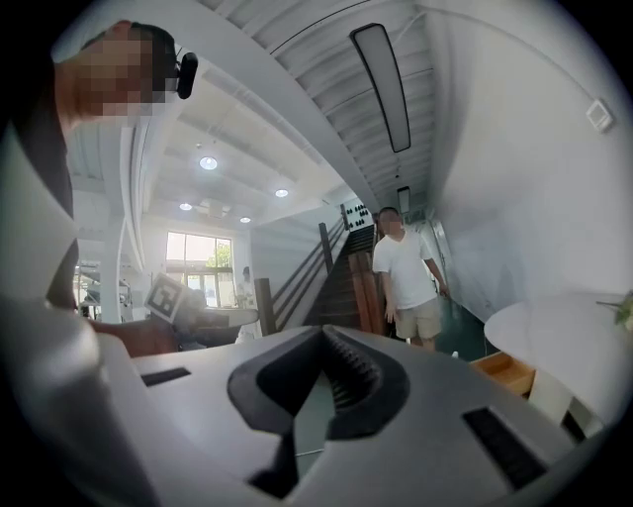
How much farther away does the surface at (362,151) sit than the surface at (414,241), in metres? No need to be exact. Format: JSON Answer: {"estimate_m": 0.5}
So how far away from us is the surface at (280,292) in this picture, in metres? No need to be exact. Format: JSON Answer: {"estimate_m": 2.2}
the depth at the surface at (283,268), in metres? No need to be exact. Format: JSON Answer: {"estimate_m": 2.5}
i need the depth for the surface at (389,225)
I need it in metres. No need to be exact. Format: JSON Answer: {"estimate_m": 1.2}
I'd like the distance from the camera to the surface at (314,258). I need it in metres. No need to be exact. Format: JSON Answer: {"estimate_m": 3.3}
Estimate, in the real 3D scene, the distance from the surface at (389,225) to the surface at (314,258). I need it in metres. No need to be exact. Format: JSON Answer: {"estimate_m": 2.2}
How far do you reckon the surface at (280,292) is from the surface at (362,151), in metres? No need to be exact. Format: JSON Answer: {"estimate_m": 2.3}
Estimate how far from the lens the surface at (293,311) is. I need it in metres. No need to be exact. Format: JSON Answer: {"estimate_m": 2.3}
